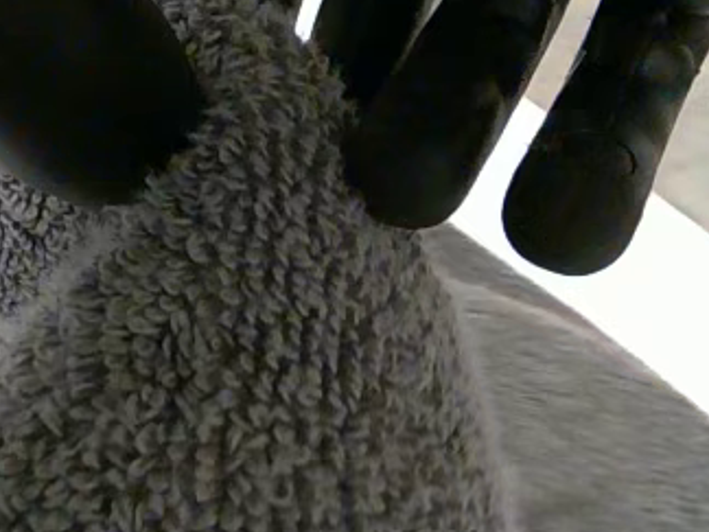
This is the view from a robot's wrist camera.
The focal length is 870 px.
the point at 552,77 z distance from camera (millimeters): 886
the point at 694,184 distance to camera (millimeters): 788
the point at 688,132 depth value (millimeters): 791
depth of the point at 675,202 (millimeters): 800
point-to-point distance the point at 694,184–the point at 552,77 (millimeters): 184
